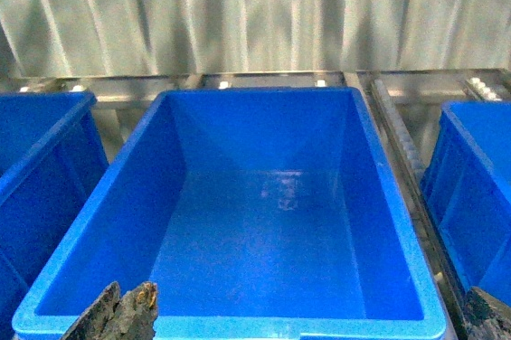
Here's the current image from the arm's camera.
Question: Is the box located at (235, 331) beyond where the jaws end up after a 20 cm advance along their pointing direction? Reply YES or NO.
Answer: NO

Question: Is it a move to the right to line the TCP up with the box located at (235, 331)? Reply YES or NO.
Answer: NO

Question: Looking at the wrist camera feed, what's the up/down separation between the box located at (235, 331) and the gripper's pointing line, in centimetres?
Answer: down by 14.8 cm

